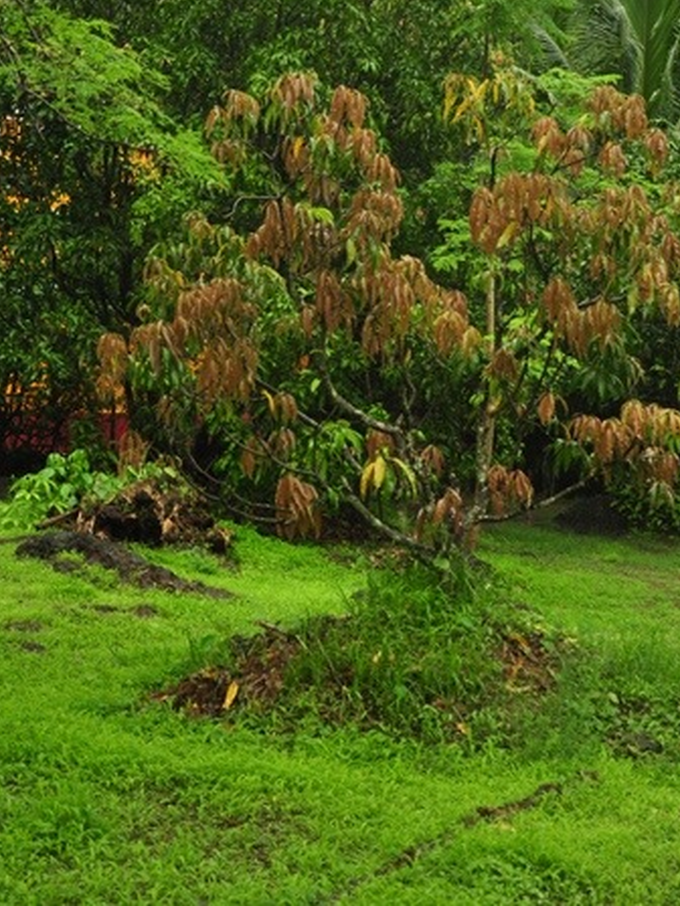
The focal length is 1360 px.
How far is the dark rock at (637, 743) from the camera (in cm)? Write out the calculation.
Opposite edges: (616, 743), (662, 744)
Real size ≈ 21.0 cm
Apparent size = √((662 - 616)² + (744 - 743)²) = 46 px
Distance = focal length × real size / apparent size = 1360 × 21.0 / 46 = 620.9 cm
